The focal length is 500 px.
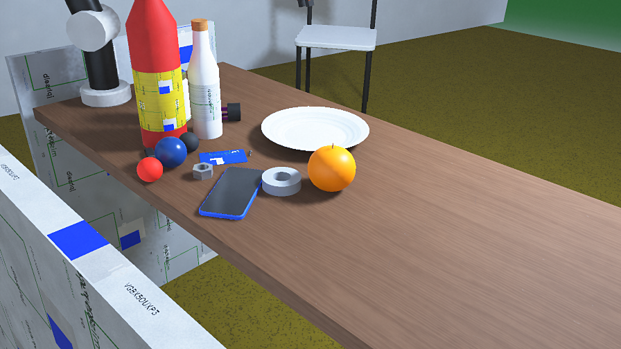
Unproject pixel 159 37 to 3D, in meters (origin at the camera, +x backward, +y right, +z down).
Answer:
(-0.874, -0.263, -0.237)

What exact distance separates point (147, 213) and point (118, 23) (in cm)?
61.4

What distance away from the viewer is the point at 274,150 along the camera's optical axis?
3.250 feet

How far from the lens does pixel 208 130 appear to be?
1016mm

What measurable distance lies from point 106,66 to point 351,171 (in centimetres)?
64.9

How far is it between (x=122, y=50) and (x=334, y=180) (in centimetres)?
77.5

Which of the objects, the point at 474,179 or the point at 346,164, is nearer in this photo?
the point at 346,164

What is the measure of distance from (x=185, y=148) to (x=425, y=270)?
47.3cm

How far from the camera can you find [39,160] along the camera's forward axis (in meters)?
1.24

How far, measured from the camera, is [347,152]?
2.756 feet

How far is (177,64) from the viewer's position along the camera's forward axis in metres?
0.93

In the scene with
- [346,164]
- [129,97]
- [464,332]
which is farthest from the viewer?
[129,97]

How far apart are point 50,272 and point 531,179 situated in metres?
0.85

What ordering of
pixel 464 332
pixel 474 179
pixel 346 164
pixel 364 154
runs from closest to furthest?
pixel 464 332, pixel 346 164, pixel 474 179, pixel 364 154

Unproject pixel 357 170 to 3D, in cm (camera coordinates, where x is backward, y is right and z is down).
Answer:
(-93.0, 8.8, -0.7)

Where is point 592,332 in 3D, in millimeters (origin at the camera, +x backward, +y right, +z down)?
(-600, 335, 189)

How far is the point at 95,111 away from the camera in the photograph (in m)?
1.13

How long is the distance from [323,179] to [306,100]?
0.45 meters

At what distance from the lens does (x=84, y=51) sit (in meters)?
1.12

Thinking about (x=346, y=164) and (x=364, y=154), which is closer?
(x=346, y=164)

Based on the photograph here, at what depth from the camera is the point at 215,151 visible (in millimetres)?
976

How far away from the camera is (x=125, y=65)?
1.31 meters

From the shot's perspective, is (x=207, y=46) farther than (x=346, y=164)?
Yes
